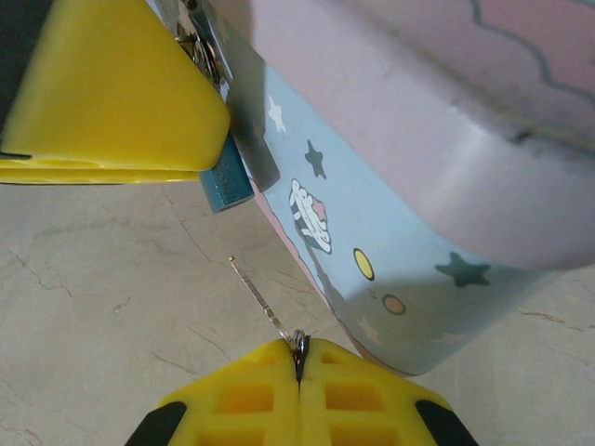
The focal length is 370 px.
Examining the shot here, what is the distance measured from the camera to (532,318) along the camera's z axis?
0.398 ft

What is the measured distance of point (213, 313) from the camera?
0.539 ft

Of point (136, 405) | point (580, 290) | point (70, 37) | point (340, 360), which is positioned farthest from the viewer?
point (136, 405)

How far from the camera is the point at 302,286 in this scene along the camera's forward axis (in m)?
0.154

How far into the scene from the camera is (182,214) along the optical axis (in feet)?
0.631

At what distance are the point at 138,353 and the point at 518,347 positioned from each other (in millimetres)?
157

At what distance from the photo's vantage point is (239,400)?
0.073 meters

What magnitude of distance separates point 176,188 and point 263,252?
6.9cm

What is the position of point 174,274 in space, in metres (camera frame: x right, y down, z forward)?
(-0.059, 0.025, 0.180)

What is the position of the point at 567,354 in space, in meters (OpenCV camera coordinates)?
(0.087, 0.041, 0.115)

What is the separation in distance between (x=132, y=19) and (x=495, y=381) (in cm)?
13.9

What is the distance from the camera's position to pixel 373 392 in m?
0.069

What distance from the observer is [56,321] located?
0.196 metres

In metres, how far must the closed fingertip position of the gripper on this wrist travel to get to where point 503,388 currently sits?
0.073

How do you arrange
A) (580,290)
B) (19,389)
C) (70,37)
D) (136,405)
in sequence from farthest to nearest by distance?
(19,389), (136,405), (580,290), (70,37)

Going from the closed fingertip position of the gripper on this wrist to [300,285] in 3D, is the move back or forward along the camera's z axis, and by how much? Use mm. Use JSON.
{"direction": "forward", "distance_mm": 62}

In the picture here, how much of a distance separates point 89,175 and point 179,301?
95mm

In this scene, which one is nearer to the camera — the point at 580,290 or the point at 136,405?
the point at 580,290

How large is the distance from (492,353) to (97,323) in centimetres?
17.9

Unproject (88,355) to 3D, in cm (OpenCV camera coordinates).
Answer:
(-10.2, 6.5, 18.0)

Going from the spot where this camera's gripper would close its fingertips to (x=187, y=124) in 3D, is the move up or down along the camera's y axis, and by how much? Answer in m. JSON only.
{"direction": "up", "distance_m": 0.055}

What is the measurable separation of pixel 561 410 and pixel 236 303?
0.121 metres

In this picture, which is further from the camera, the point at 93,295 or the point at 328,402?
the point at 93,295

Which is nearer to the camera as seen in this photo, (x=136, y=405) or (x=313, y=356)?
(x=313, y=356)

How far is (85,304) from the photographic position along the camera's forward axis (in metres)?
0.193

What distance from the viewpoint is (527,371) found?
117 mm

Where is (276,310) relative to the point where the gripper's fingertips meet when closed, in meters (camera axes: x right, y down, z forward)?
(-0.008, 0.001, 0.062)
